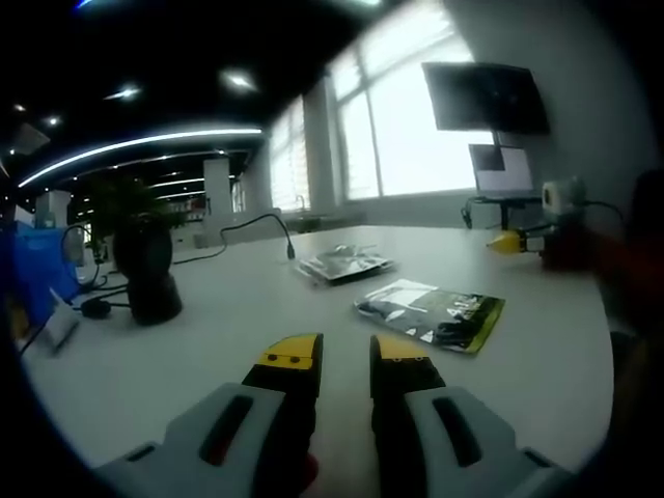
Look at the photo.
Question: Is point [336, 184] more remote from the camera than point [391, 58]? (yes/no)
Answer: yes

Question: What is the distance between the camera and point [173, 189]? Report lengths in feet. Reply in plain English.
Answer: In this image, the depth of point [173, 189] is roughly 13.5 feet.

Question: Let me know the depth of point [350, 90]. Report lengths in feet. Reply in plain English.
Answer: The camera is separated from point [350, 90] by 6.5 feet.

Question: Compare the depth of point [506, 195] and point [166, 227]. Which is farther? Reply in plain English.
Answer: Between point [506, 195] and point [166, 227], the one lying at greater depth is point [506, 195].

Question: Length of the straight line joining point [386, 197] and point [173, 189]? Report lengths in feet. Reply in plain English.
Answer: Point [386, 197] and point [173, 189] are 16.5 feet apart.

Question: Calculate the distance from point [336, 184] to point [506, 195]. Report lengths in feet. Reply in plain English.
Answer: Straight-line distance, point [336, 184] to point [506, 195]: 6.1 feet.

